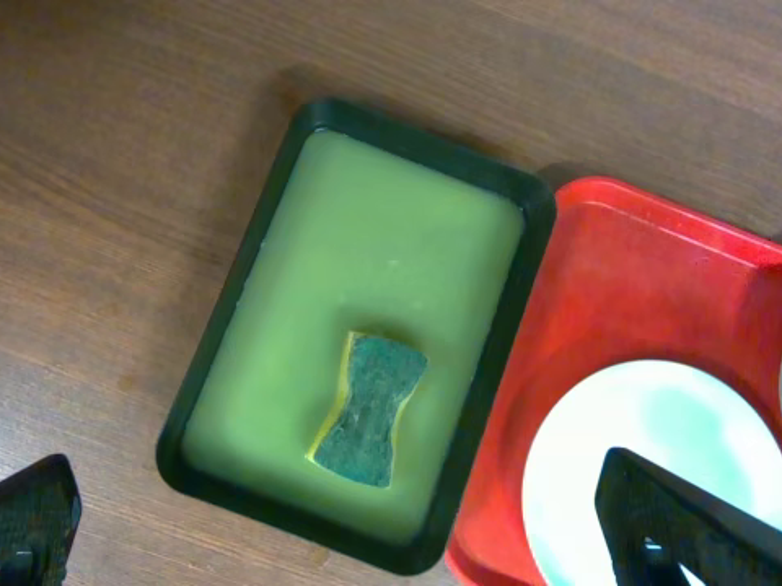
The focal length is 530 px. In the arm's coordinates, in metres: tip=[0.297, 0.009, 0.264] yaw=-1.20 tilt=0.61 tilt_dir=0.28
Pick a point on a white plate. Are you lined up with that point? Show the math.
White plate: pixel (650, 406)
Spot straight below the gripper: (314, 402)
Error right in the image ~ 0.241 m
Error up in the image ~ -0.002 m
Image right, in the arm's axes = (cos(yaw), sin(yaw)) = (cos(-1.20), sin(-1.20)) = (0.362, -0.932)
Image up, in the arm's axes = (-sin(yaw), cos(yaw)) = (0.932, 0.362)
Move = error right * image right + error up * image up = 0.241 * (0.362, -0.932) + (-0.002) * (0.932, 0.362) = (0.085, -0.225) m
Target = tip + move = (0.297, 0.009) + (0.085, -0.225) = (0.382, -0.216) m
Distance to move = sqrt(0.085**2 + (-0.225)**2) = 0.241 m
Lined up (within 0.02 m)? 0.241 >= 0.02, so no
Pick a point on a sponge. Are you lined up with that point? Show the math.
Sponge: pixel (382, 365)
Spot straight below the gripper: (314, 402)
Error right in the image ~ 0.044 m
Error up in the image ~ 0.025 m
Image right, in the arm's axes = (cos(yaw), sin(yaw)) = (cos(-1.20), sin(-1.20)) = (0.362, -0.932)
Image up, in the arm's axes = (-sin(yaw), cos(yaw)) = (0.932, 0.362)
Move = error right * image right + error up * image up = 0.044 * (0.362, -0.932) + 0.025 * (0.932, 0.362) = (0.039, -0.032) m
Target = tip + move = (0.297, 0.009) + (0.039, -0.032) = (0.336, -0.023) m
Distance to move = sqrt(0.039**2 + (-0.032)**2) = 0.050 m
Lined up (within 0.02 m)? 0.050 >= 0.02, so no
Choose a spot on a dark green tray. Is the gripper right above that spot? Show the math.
Dark green tray: pixel (334, 114)
Spot straight below the gripper: (314, 402)
Error right in the image ~ 0.010 m
Error up in the image ~ 0.197 m
Image right, in the arm's axes = (cos(yaw), sin(yaw)) = (cos(-1.20), sin(-1.20)) = (0.362, -0.932)
Image up, in the arm's axes = (-sin(yaw), cos(yaw)) = (0.932, 0.362)
Move = error right * image right + error up * image up = 0.010 * (0.362, -0.932) + 0.197 * (0.932, 0.362) = (0.187, 0.062) m
Target = tip + move = (0.297, 0.009) + (0.187, 0.062) = (0.484, 0.071) m
Distance to move = sqrt(0.187**2 + 0.062**2) = 0.197 m
Lined up (within 0.02 m)? 0.197 >= 0.02, so no
